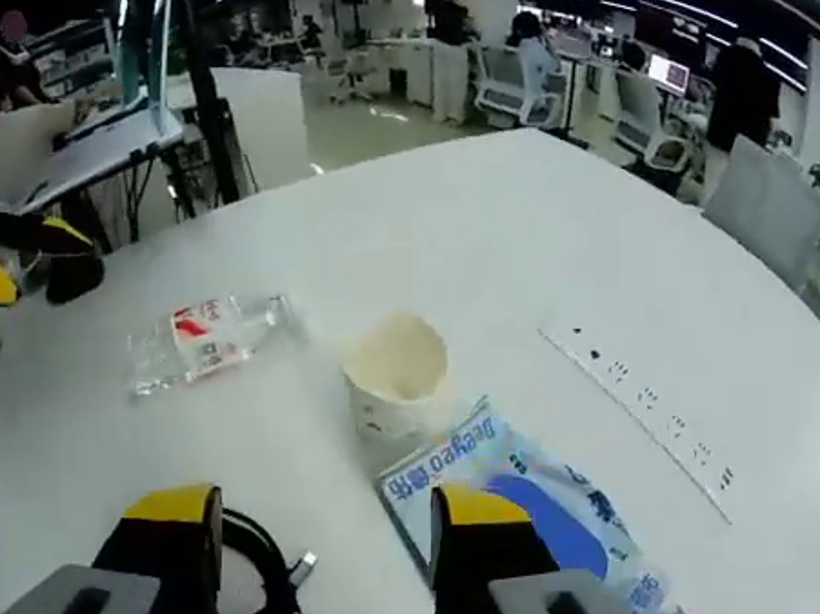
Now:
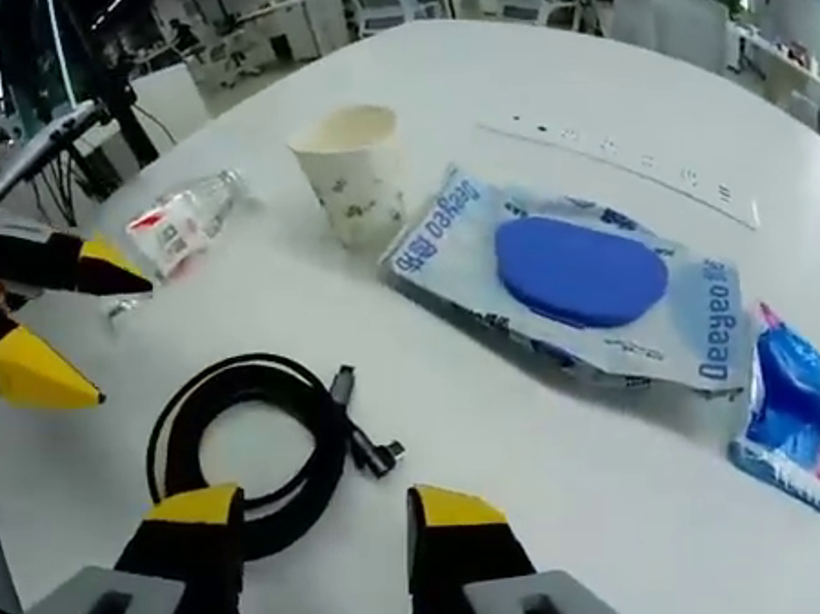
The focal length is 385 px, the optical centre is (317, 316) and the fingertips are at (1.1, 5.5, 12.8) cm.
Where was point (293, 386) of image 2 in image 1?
[261, 549]
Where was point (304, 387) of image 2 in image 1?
[269, 553]
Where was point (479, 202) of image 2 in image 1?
[491, 441]
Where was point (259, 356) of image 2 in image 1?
[240, 516]
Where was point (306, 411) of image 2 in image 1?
[267, 576]
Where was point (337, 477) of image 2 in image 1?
out of view
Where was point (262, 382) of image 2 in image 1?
[238, 536]
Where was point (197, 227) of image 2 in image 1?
[236, 350]
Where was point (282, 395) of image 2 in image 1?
[254, 555]
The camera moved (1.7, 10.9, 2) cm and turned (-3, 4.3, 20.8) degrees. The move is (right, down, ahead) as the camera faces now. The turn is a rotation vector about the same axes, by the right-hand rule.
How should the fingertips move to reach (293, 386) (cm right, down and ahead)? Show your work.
In image 1: (261, 549)
Lens distortion: too large to triangulate
Depth by eye ≈ 19.3 cm
Right of the camera = (x − centre x) × depth / focal length = (293 − 317) × 19.3 / 385 = -1.2 cm
Down from the camera = (y − centre y) × depth / focal length = (386 − 316) × 19.3 / 385 = 3.5 cm
Offset = (right, down, depth) − fingertips = (-1.2, 3.5, 19.3) − (1.1, 5.5, 12.8) = (-2.3, -2.0, 6.5) cm
Between the fingers? no
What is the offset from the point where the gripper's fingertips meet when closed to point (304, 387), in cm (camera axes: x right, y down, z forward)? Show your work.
In image 1: (269, 553)
Lens distortion: too large to triangulate
Depth by eye ≈ 19.0 cm
Right of the camera = (x − centre x) × depth / focal length = (304 − 317) × 19.0 / 385 = -0.6 cm
Down from the camera = (y − centre y) × depth / focal length = (387 − 316) × 19.0 / 385 = 3.5 cm
Offset = (right, down, depth) − fingertips = (-0.6, 3.5, 19.0) − (1.1, 5.5, 12.8) = (-1.7, -2.0, 6.2) cm
Between the fingers? no
